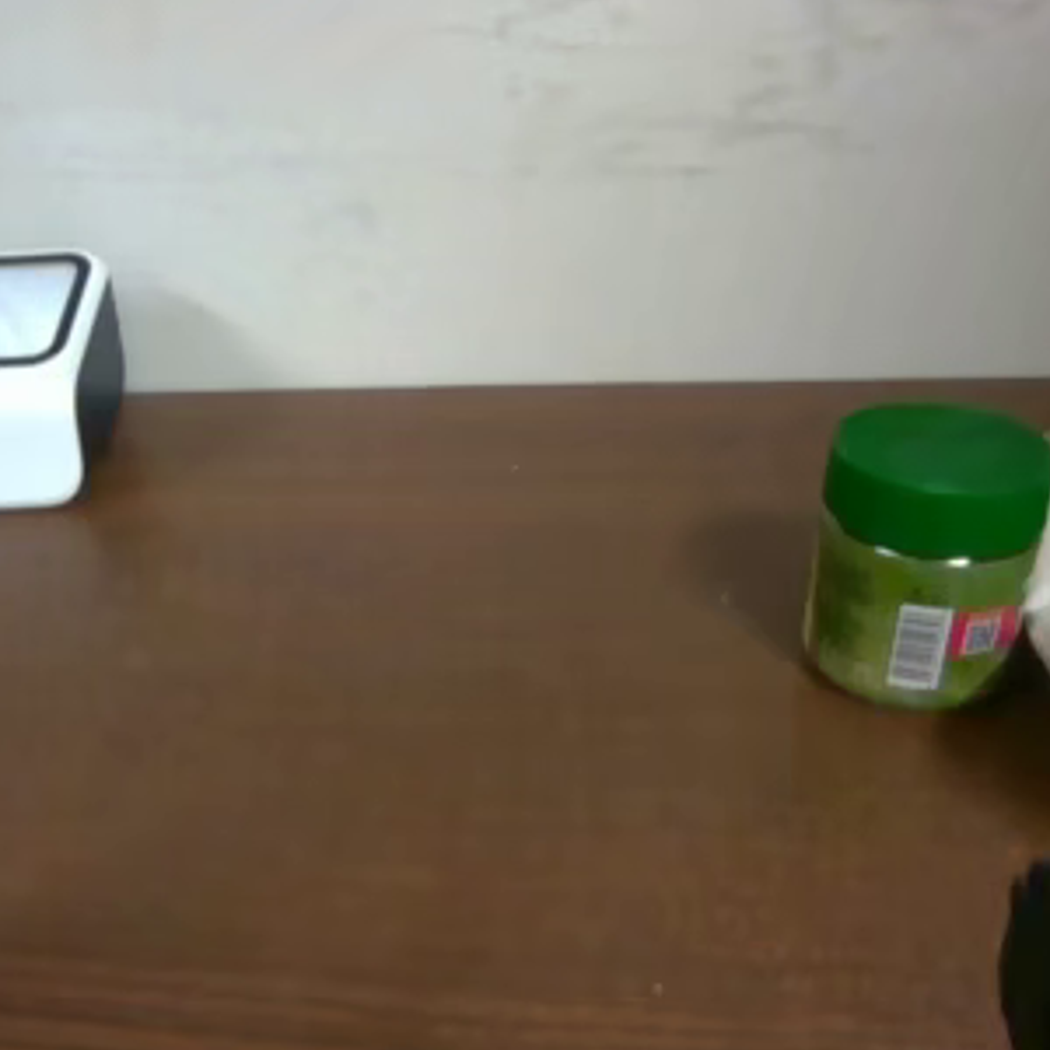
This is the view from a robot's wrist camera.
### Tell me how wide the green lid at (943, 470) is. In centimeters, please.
roughly 6.1 cm

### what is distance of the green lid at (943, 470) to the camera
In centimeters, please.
roughly 33.6 cm

